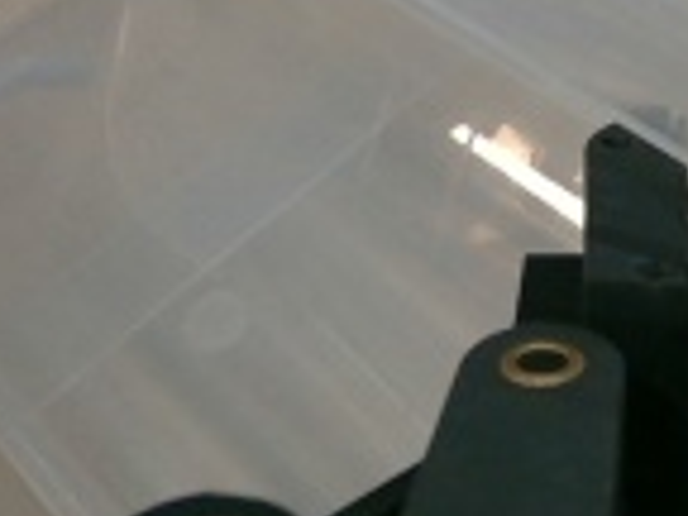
Question: I'd like the distance from the camera to pixel x=413, y=403. Measure in centimeters. Reply in plain English.
Answer: It's about 34.1cm away.

Question: Determine the distance from pixel x=145, y=355 to pixel x=360, y=432. Measure in centimeters. Reply in plain English.
Answer: Around 8.1cm, point to point.

Question: For the log: distance between pixel x=394, y=394 and pixel x=379, y=355 (centimeters)? Reply in plain English.
Answer: Looks like 1.5cm.

Question: In this image, is pixel x=394, y=394 over 17cm away from the camera?
Answer: Yes.

Question: is pixel x=360, y=432 closer than 43cm to the camera
Answer: Yes.

Question: Give me the range from the camera to pixel x=379, y=355. Measure in centimeters. Reply in plain English.
Answer: 35.3cm, roughly.

Question: how far away is pixel x=145, y=355 from the camera in this shot
Measure in centimeters. Reply in plain English.
Answer: Depth: 37.4cm.

